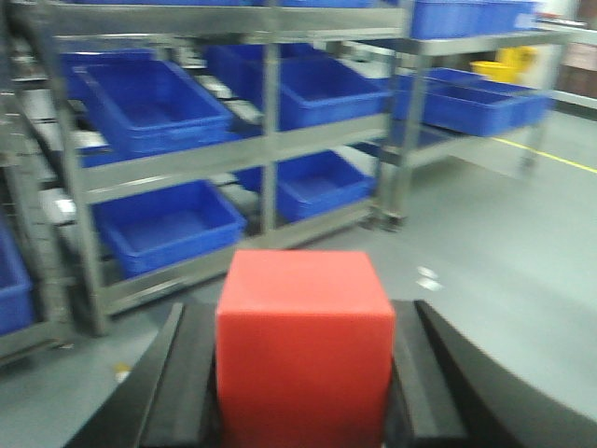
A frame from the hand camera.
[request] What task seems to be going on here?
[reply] Carrying a held block
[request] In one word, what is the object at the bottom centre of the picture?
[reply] Block
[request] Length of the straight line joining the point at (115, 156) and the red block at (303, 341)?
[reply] ~1.34 m.
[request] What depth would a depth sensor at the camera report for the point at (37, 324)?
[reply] ~1.29 m.
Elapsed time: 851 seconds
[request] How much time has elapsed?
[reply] The elapsed time is 851 seconds.
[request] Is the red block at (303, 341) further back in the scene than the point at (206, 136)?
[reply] No.
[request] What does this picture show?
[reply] A gripper holds a red-orange block in front of metal racks filled with blue bins in an indoor space with a grey floor.
